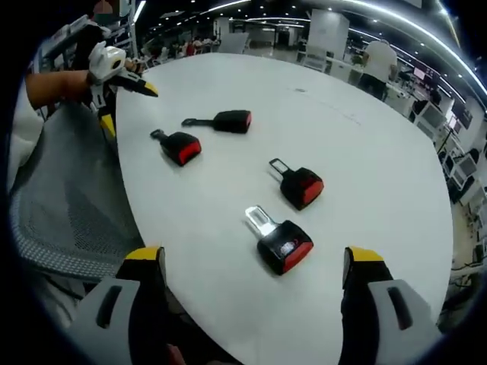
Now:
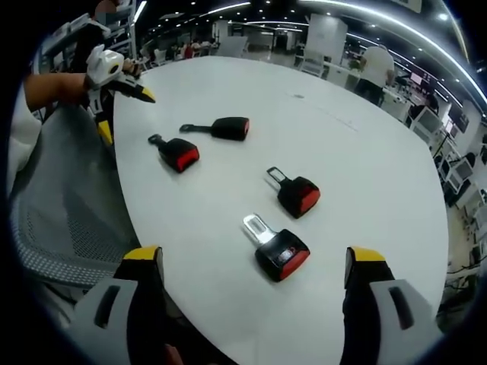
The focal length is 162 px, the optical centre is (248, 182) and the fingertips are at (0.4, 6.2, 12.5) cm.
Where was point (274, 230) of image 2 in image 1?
[276, 222]
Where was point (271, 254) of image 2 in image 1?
[273, 246]
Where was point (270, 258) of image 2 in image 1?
[272, 250]
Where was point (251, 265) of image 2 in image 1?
[253, 258]
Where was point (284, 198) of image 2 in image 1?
[286, 190]
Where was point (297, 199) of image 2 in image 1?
[300, 190]
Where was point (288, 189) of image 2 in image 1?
[290, 180]
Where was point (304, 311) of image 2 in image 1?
[307, 305]
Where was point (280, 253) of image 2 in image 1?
[282, 245]
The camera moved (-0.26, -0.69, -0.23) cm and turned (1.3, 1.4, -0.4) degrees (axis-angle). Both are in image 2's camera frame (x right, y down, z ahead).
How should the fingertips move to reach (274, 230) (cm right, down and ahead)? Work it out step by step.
In image 1: (276, 222)
Lens distortion: small
Corrected for the turn = (276, 222) rotated by (-1.3, -1.4, 0.4) degrees = (272, 226)
Parallax in y = 226 - 230 = -4 px, too small to triangulate
Depth by eye ~ 21.0 cm
Right of the camera ~ 3.4 cm
Down from the camera ~ 6.5 cm
Offset = (right, down, depth) - fingertips = (3.4, 6.5, 21.0) - (0.4, 6.2, 12.5) = (3.0, 0.3, 8.5) cm
If I closed now, would that point be between the fingertips? no
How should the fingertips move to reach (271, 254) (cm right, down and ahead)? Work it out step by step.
In image 1: (273, 246)
Lens distortion: small
Corrected for the turn = (273, 246) rotated by (-1.3, -1.4, 0.4) degrees = (269, 250)
Parallax in y = 250 - 254 = -4 px, too small to triangulate
Depth by eye ~ 16.7 cm
Right of the camera ~ 2.5 cm
Down from the camera ~ 8.0 cm
Offset = (right, down, depth) - fingertips = (2.5, 8.0, 16.7) - (0.4, 6.2, 12.5) = (2.1, 1.8, 4.2) cm
If I closed now, would that point be between the fingertips? no
